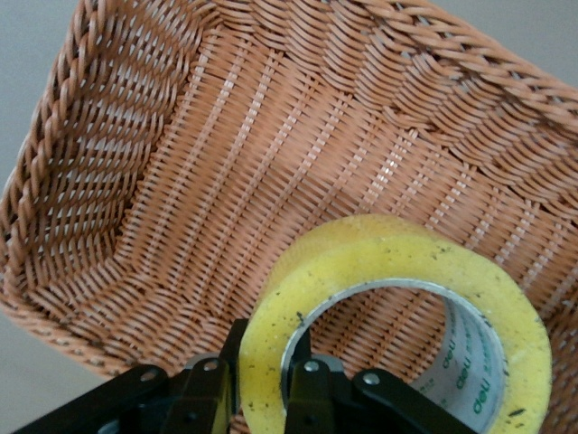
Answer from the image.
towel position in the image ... Towel not visible
depth reading for the spot at pixel (455,353) (centimeters) ... 15.6
the spot at pixel (117,245) distance from lens (centimeters) ... 24.1
tape pixel ... (361,249)
the spot at pixel (437,34) ↔ the basket floor at pixel (181,162) distance (centimeters) ... 16.2
